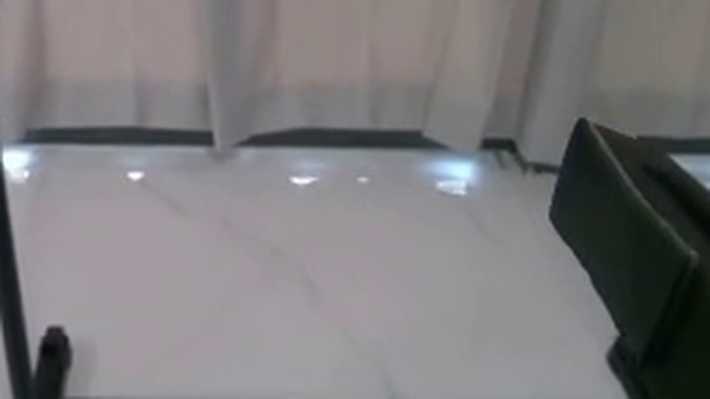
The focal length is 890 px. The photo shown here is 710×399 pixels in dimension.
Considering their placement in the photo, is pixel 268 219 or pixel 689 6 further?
pixel 689 6

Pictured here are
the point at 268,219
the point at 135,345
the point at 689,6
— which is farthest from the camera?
the point at 689,6

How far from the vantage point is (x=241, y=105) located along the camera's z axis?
1.53 metres

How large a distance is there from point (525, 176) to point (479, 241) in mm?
235

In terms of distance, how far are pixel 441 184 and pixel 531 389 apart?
0.48 meters

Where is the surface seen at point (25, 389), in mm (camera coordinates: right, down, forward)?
(-332, 196, 859)

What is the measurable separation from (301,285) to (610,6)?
703mm

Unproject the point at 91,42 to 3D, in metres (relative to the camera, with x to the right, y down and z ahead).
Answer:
(-0.456, -0.275, 1.491)

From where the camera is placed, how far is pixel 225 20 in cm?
145.3

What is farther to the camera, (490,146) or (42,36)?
(490,146)

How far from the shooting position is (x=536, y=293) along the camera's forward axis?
1324 mm

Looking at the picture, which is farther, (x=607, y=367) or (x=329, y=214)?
(x=329, y=214)

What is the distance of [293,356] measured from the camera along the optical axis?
1.15 metres

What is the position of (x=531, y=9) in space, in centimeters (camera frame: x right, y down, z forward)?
(27.2, -30.4, 150.4)

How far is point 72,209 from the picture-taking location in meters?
1.38

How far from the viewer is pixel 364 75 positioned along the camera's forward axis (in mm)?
1590

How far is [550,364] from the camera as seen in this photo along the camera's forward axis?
3.922 feet

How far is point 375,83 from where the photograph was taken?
159.9 cm

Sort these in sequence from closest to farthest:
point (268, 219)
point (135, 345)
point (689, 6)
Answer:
1. point (135, 345)
2. point (268, 219)
3. point (689, 6)

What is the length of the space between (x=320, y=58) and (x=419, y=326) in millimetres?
551

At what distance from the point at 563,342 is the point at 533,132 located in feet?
1.50

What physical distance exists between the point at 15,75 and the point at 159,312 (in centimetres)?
54.9

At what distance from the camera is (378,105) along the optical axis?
1.61 metres
